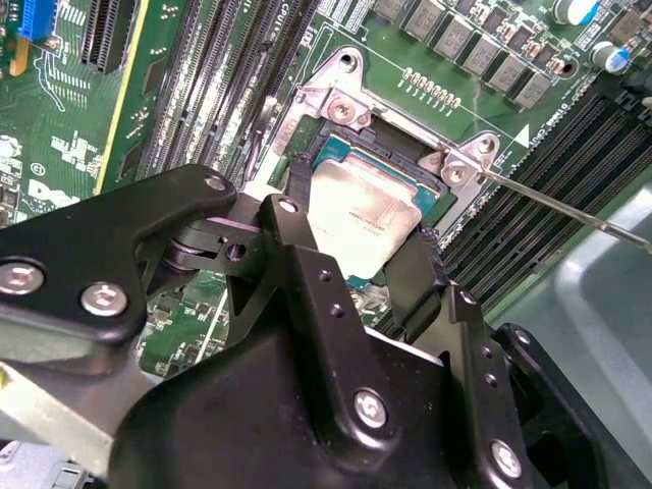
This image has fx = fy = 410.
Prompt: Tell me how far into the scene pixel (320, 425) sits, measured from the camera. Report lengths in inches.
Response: ~2.4 inches.

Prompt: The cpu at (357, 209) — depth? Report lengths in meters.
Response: ~0.145 meters.

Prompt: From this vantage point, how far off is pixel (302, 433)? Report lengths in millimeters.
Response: ~60 millimeters.

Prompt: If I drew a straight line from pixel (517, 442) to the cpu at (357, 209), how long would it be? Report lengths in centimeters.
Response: ~9.0 centimeters.

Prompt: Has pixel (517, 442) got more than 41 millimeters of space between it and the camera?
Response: Yes.

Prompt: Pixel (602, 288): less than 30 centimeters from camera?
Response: Yes.

